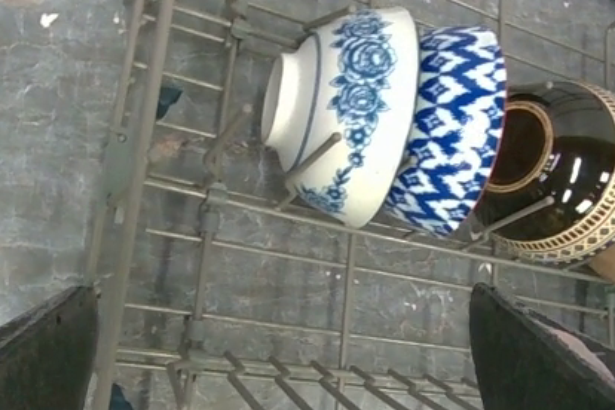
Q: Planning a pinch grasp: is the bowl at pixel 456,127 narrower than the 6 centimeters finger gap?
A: Yes.
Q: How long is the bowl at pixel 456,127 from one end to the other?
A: About 10.4 centimeters.
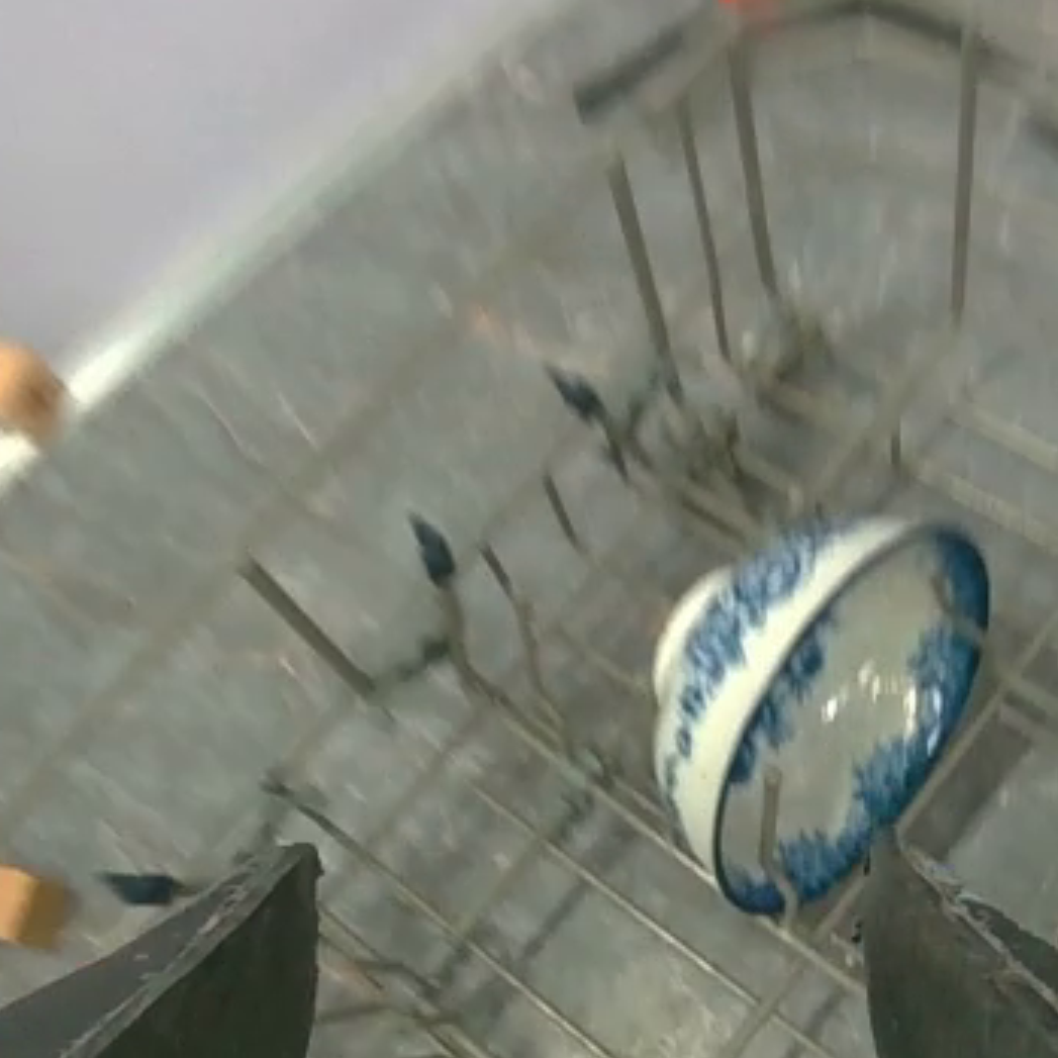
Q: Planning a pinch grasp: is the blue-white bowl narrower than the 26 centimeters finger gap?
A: Yes.
